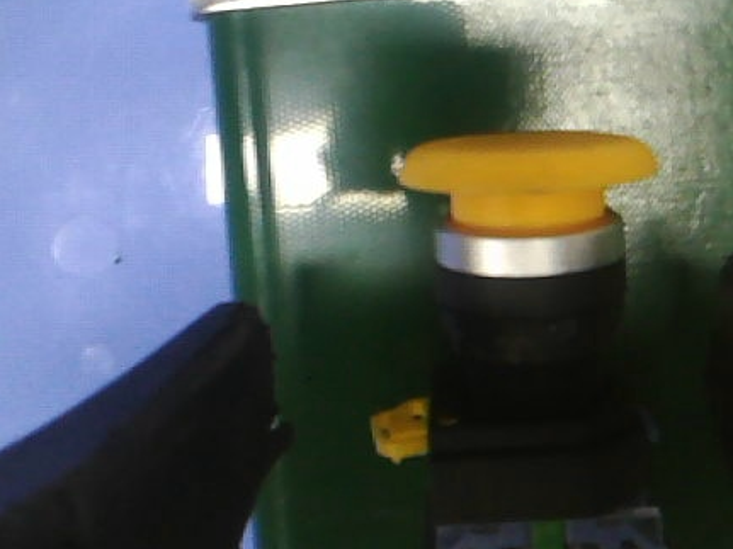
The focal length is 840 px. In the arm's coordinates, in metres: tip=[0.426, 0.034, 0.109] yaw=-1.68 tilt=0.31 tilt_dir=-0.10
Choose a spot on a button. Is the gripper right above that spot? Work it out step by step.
Button: at (531, 301)
Where the gripper would land: (486, 401)
Offset right in the picture ≈ 0.005 m
Offset up in the picture ≈ 0.016 m
Picture right, in the arm's axes = (cos(yaw), sin(yaw)) = (cos(-1.68), sin(-1.68)) = (-0.109, -0.994)
Picture up, in the arm's axes = (-sin(yaw), cos(yaw)) = (0.994, -0.109)
Move = offset right × picture right + offset up × picture up = 0.005 × (-0.109, -0.994) + 0.016 × (0.994, -0.109) = (0.015, -0.007) m
Target = tip + move = (0.426, 0.034) + (0.015, -0.007) = (0.441, 0.027) m
Length of the move = √(0.015² + (-0.007)²) = 0.017 m
Lined up (within 0.02 m)? 0.017 < 0.02, so yes
